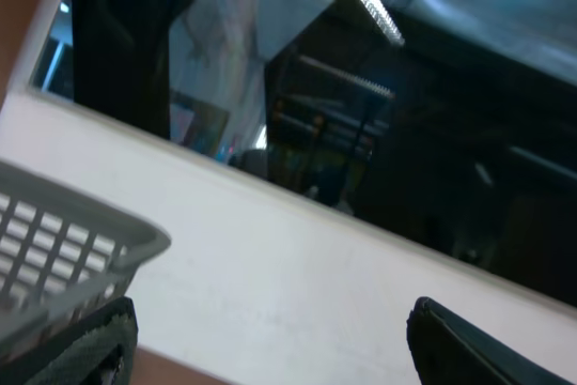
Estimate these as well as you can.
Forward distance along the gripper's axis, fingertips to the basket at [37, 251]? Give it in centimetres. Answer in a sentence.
Measured along the approach axis, the fingertips are short of the basket at [37, 251] by 27.8 cm.
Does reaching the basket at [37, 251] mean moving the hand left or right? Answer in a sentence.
Relative to the end effector, the basket at [37, 251] falls on the left.
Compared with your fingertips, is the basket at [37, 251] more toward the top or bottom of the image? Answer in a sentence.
The basket at [37, 251] is nearer the top of the image than the fingertips.
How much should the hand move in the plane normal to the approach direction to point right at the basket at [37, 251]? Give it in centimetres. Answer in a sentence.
To center the basket at [37, 251] on the tool axis, the gripper moves 28.9 cm left and 18.0 cm down.
